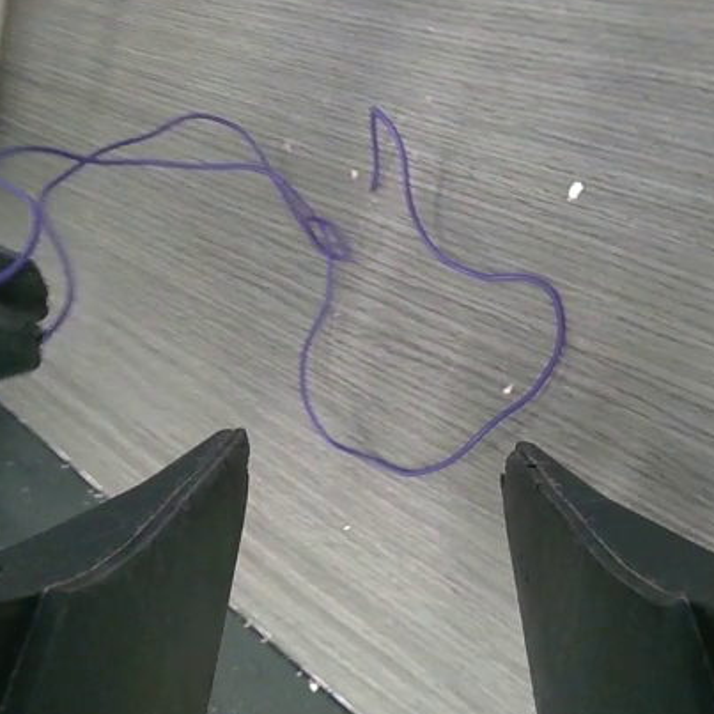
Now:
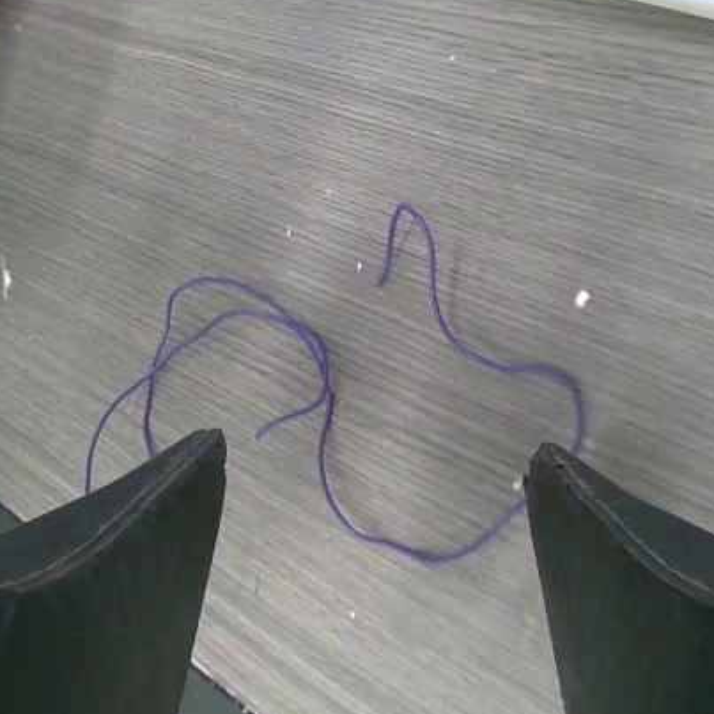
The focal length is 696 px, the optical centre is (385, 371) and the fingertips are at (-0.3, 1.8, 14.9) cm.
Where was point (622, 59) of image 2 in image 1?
out of view
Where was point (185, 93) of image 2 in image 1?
[191, 13]
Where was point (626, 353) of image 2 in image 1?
[621, 245]
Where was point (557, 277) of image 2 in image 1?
[550, 169]
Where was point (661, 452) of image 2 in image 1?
[656, 349]
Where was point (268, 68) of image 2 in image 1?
out of view
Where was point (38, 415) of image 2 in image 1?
[61, 343]
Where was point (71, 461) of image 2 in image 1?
[92, 386]
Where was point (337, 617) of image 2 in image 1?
[332, 530]
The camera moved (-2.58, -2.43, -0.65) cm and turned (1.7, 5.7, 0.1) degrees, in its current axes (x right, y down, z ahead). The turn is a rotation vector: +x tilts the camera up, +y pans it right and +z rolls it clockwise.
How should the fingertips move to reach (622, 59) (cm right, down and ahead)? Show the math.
Match in image 1: out of view, so can't triangulate
Depth ≈ 21.2 cm
Right of the camera = (x − centre x) × depth / focal length = (622 − 385) × 21.2 / 696 = 7.2 cm
Down from the camera = (y − centre y) × depth / focal length = (59 − 371) × 21.2 / 696 = -9.5 cm
Offset = (right, down, depth) − fingertips = (7.2, -9.5, 21.2) − (-0.3, 1.8, 14.9) = (7.5, -11.3, 6.3) cm
Between the fingers? no
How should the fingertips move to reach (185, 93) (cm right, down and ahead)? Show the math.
Match in image 1: (191, 13)
Lens distortion: small
Corrected for the turn = (191, 13) rotated by (-1.7, -5.7, -0.1) degrees = (117, 28)
Disparity in x = 117 − 185 = -68 px
Pixels from centre = 117 − 385 = -268 px
Depth = (focal length × move right − pixels from centre × move ahead) / disparity = (696 × (-2.58) − (-268) × (-0.65)) / (-68) = (-1795.68 − 174.2) / (-68) = -1969.88 / (-68) = 29.0 cm
Right of the camera = (x − centre x) × depth / focal length = (185 − 385) × 29.0 / 696 = -8.3 cm
Down from the camera = (y − centre y) × depth / focal length = (93 − 371) × 29.0 / 696 = -11.6 cm
Offset = (right, down, depth) − fingertips = (-8.3, -11.6, 29.0) − (-0.3, 1.8, 14.9) = (-8.0, -13.4, 14.1) cm
Between the fingers? no
